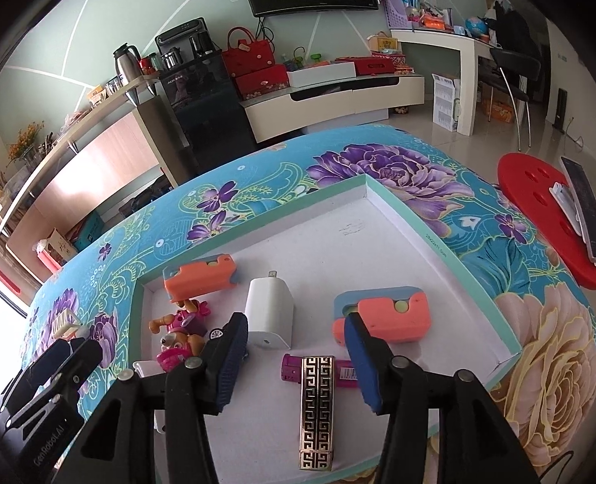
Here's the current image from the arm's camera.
Could you estimate how far the spot at pixel (x=438, y=209) is from the camera? Measure in mm.
222 mm or so.

Could you estimate how far the spot at pixel (x=123, y=260) is from the camera? Measure in mm.
294 mm or so.

Could you estimate how far the spot at pixel (x=422, y=100) is from the camera? Measure in mm.
1363 mm or so.

